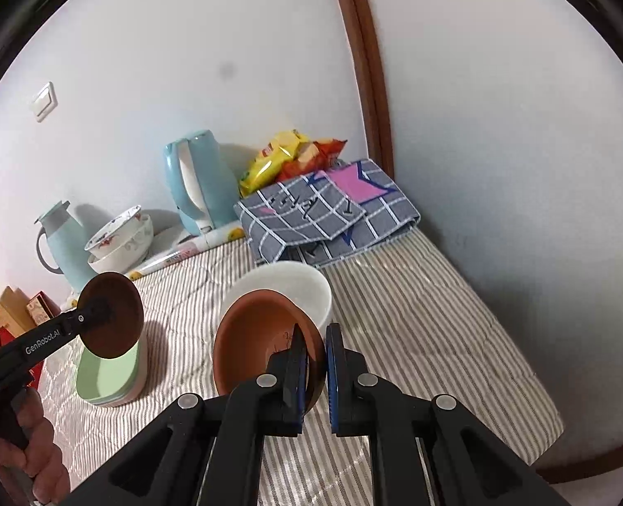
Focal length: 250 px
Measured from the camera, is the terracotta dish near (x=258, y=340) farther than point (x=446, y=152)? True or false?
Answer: False
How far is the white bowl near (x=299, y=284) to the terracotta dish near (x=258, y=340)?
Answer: That's roughly 15.9 cm.
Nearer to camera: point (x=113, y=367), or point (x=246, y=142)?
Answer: Point (x=113, y=367) sits closer.
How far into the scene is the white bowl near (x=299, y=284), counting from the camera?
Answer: It's about 29.3 cm away.
